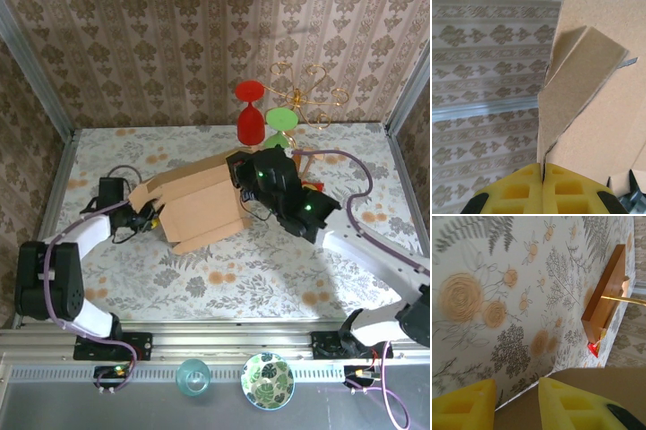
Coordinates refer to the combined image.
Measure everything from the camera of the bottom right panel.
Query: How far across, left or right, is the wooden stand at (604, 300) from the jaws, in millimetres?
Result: Right: 201 mm.
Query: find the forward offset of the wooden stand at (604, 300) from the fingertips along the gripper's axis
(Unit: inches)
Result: 12.0 in.
